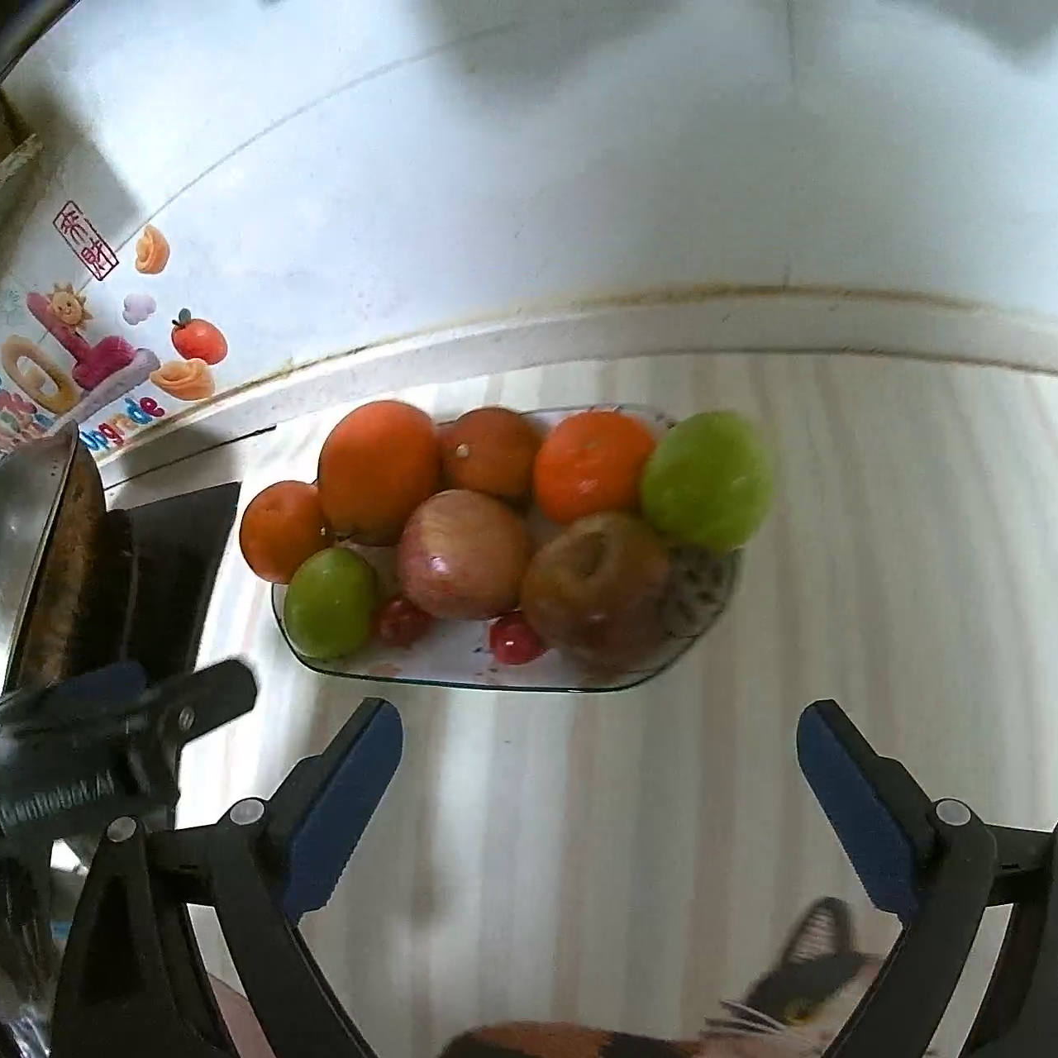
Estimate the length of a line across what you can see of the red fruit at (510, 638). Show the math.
Actual size ~ 2.5 cm
Edges: (496, 620), (529, 662)
Apparent size = sqrt((529 - 496)**2 + (662 - 620)**2) = 53 px
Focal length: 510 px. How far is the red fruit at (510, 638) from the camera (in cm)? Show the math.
Distance = focal length * actual size / apparent size = 510 * 2.5 / 53 = 24.1 cm
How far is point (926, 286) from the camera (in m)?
0.25
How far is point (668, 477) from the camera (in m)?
0.21
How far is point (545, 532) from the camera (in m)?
0.25
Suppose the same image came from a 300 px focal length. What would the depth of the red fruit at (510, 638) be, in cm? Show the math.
Distance = focal length * actual size / apparent size = 300 * 2.5 / 53 = 14.2 cm
